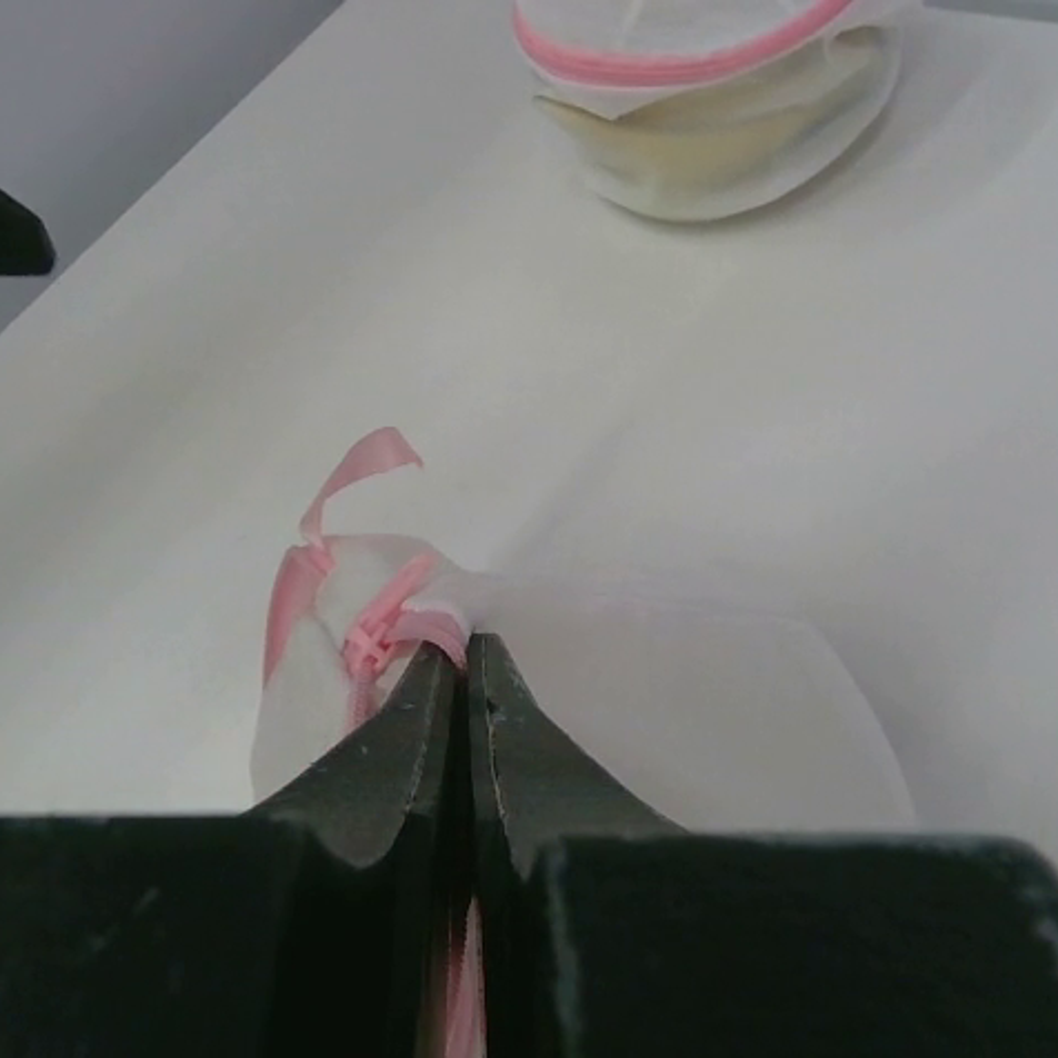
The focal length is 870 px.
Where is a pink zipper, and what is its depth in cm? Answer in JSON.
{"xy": [572, 65], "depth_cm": 35.2}
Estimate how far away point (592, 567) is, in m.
0.347
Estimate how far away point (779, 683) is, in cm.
29.2
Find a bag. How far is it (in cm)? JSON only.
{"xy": [701, 110], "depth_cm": 34.9}
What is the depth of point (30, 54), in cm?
63.4
